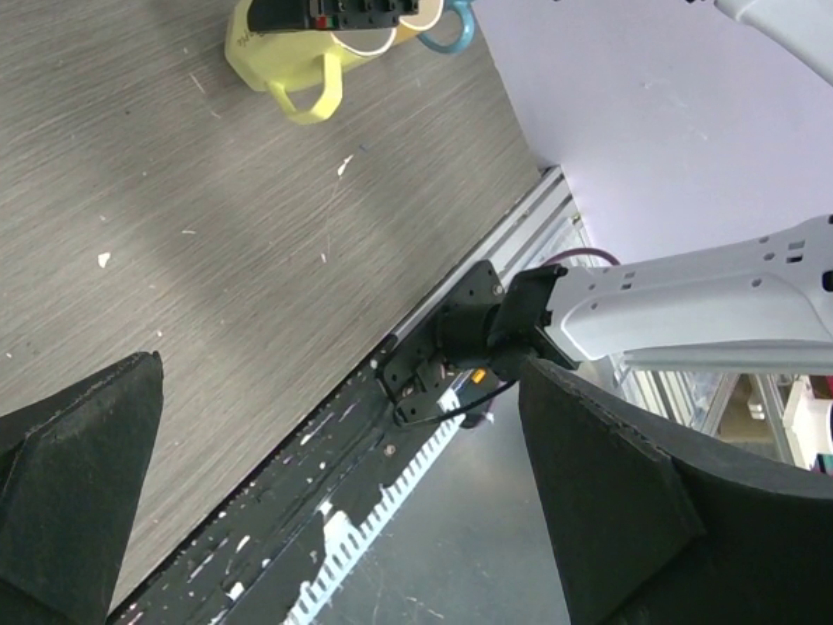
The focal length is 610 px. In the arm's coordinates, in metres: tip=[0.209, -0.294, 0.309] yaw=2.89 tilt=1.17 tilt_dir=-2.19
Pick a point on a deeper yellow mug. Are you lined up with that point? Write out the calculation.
Deeper yellow mug: at (285, 63)
Spot straight below the gripper: (35, 379)
Error right in the picture ~ 0.116 m
Error up in the picture ~ 0.210 m
Picture right, in the arm's axes = (cos(yaw), sin(yaw)) = (cos(2.89), sin(2.89)) = (-0.969, 0.249)
Picture up, in the arm's axes = (-sin(yaw), cos(yaw)) = (-0.249, -0.969)
Move = error right * picture right + error up * picture up = 0.116 * (-0.969, 0.249) + 0.210 * (-0.249, -0.969) = (-0.165, -0.175) m
Goal = tip + move = (0.209, -0.294) + (-0.165, -0.175) = (0.044, -0.469) m
Length of the move = sqrt((-0.165)**2 + (-0.175)**2) = 0.241 m
Lined up (within 0.02 m)? 0.241 >= 0.02, so no
